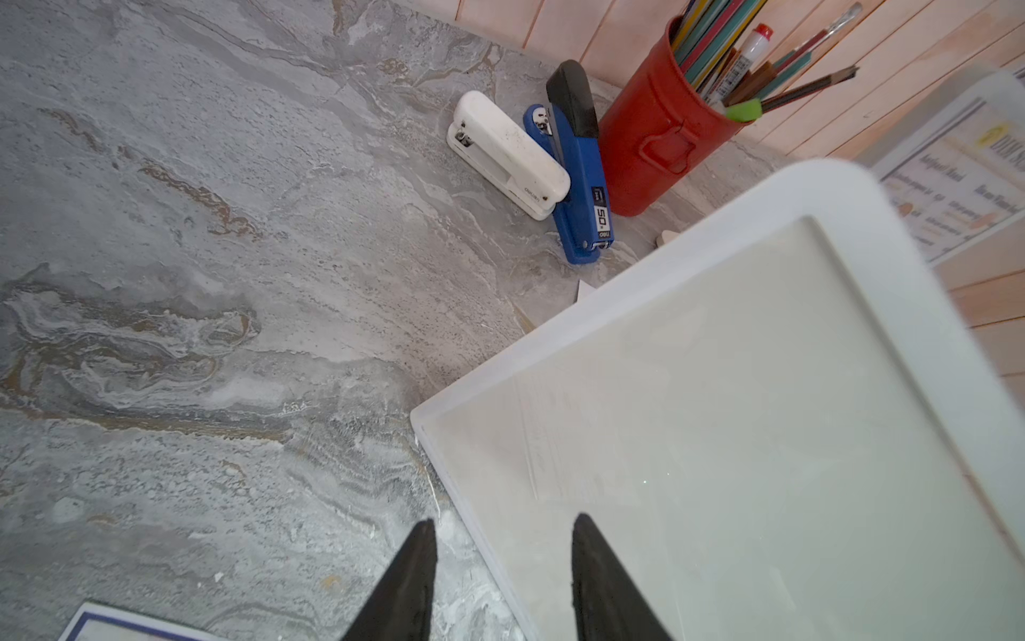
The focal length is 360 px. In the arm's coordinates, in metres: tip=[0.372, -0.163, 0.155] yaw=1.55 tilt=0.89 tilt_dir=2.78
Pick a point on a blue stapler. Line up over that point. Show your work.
Blue stapler: pixel (560, 125)
Spot straight below the gripper: (415, 496)
Error right in the image ≈ 0.091 m
Error up in the image ≈ 0.264 m
Image right, in the arm's axes = (cos(yaw), sin(yaw)) = (cos(1.55), sin(1.55)) = (0.021, 1.000)
Image up, in the arm's axes = (-sin(yaw), cos(yaw)) = (-1.000, 0.021)
Move = error right * image right + error up * image up = 0.091 * (0.021, 1.000) + 0.264 * (-1.000, 0.021) = (-0.262, 0.097) m
Goal = tip + move = (0.372, -0.163) + (-0.262, 0.097) = (0.110, -0.066) m
Distance to move = sqrt((-0.262)^2 + 0.097^2) = 0.279 m
Lined up already (within 0.02 m)? 0.279 >= 0.02, so no
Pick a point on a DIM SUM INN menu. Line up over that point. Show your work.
DIM SUM INN menu: pixel (927, 185)
Spot straight below the gripper: (415, 496)
Error right in the image ≈ 0.263 m
Error up in the image ≈ 0.163 m
Image right, in the arm's axes = (cos(yaw), sin(yaw)) = (cos(1.55), sin(1.55)) = (0.021, 1.000)
Image up, in the arm's axes = (-sin(yaw), cos(yaw)) = (-1.000, 0.021)
Move = error right * image right + error up * image up = 0.263 * (0.021, 1.000) + 0.163 * (-1.000, 0.021) = (-0.157, 0.266) m
Goal = tip + move = (0.372, -0.163) + (-0.157, 0.266) = (0.215, 0.103) m
Distance to move = sqrt((-0.157)^2 + 0.266^2) = 0.309 m
Lined up already (within 0.02 m)? 0.309 >= 0.02, so no
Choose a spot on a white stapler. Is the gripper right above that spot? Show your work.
White stapler: pixel (486, 137)
Spot straight below the gripper: (415, 496)
Error right in the image ≈ 0.027 m
Error up in the image ≈ 0.236 m
Image right, in the arm's axes = (cos(yaw), sin(yaw)) = (cos(1.55), sin(1.55)) = (0.021, 1.000)
Image up, in the arm's axes = (-sin(yaw), cos(yaw)) = (-1.000, 0.021)
Move = error right * image right + error up * image up = 0.027 * (0.021, 1.000) + 0.236 * (-1.000, 0.021) = (-0.235, 0.032) m
Goal = tip + move = (0.372, -0.163) + (-0.235, 0.032) = (0.137, -0.131) m
Distance to move = sqrt((-0.235)^2 + 0.032^2) = 0.237 m
Lined up (within 0.02 m)? 0.237 >= 0.02, so no
